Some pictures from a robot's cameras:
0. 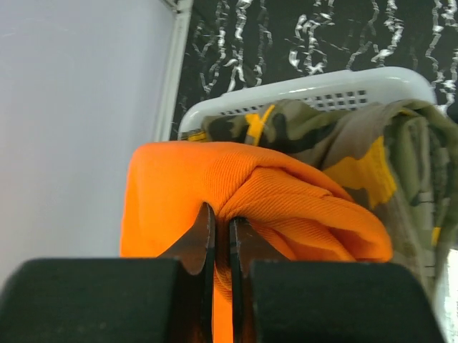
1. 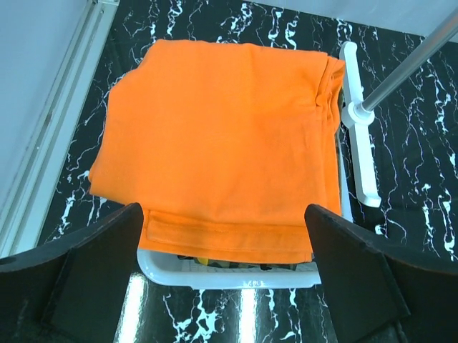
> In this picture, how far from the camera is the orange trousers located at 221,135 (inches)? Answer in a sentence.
The depth of the orange trousers located at 221,135 is 13.6 inches.
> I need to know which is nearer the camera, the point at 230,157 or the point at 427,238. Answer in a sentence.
The point at 230,157 and the point at 427,238 differ in depth, and the closer of them is the point at 230,157.
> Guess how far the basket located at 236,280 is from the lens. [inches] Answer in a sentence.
Measured from the camera, the basket located at 236,280 is 12.4 inches away.
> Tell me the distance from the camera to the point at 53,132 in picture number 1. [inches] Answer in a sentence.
The camera depth at the point at 53,132 in picture number 1 is 18.6 inches.
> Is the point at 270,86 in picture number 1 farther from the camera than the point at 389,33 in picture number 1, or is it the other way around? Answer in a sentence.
Of the point at 270,86 in picture number 1 and the point at 389,33 in picture number 1, the camera is farther from the point at 389,33 in picture number 1.
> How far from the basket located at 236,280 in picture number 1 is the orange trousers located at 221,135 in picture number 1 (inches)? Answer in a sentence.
The segment joining the orange trousers located at 221,135 in picture number 1 and the basket located at 236,280 in picture number 1 has a length of 6.8 inches.
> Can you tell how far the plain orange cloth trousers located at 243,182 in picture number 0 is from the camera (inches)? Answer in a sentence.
Seen from the camera, the plain orange cloth trousers located at 243,182 in picture number 0 lies at a depth of 4.8 inches.
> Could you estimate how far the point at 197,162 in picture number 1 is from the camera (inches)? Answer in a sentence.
The camera sees the point at 197,162 in picture number 1 at a depth of 12.9 inches.
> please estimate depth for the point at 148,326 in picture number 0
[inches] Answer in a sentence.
Measured from the camera, the point at 148,326 in picture number 0 is 1.3 inches away.
